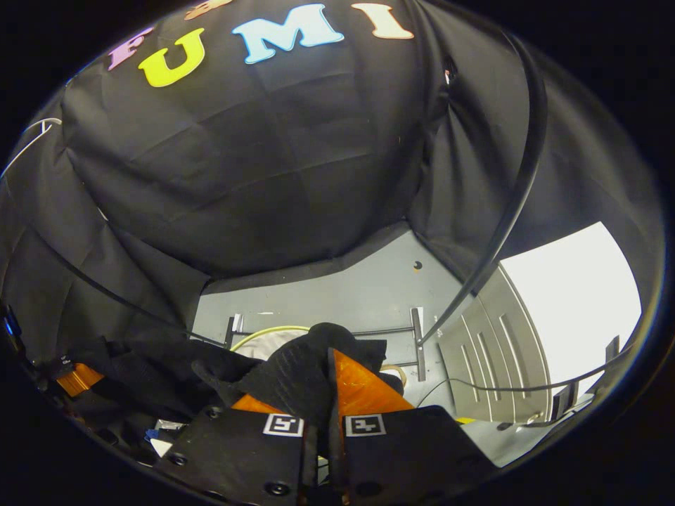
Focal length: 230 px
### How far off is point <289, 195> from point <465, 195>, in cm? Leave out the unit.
72.3

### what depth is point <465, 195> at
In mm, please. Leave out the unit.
813

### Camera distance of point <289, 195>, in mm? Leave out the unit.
801

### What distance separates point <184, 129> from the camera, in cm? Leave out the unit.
50.8

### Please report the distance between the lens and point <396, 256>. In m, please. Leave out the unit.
1.061

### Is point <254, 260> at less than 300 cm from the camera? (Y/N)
Y

